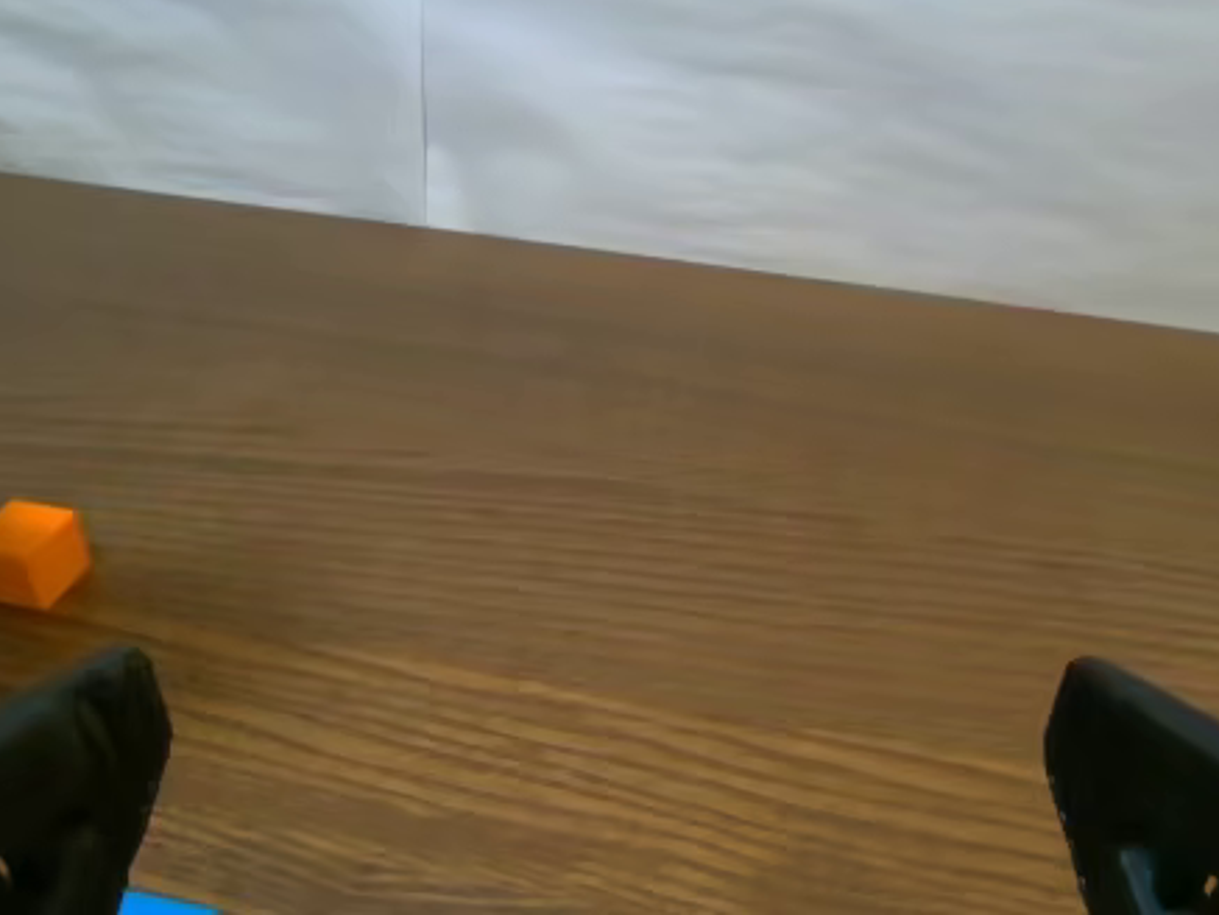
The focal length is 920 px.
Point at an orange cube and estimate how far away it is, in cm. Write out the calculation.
Pixel: (29, 542)
Endpoints: (18, 603), (34, 503)
Span in the image = √((34 − 18)² + (603 − 503)²) = 101 px
Real span ≈ 3.6 cm
Depth = focal length × real span ÷ span in the image = 920 × 3.6 ÷ 101 = 32.8 cm
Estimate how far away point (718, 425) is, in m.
0.465
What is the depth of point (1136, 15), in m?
0.513
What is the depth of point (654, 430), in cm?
45.6
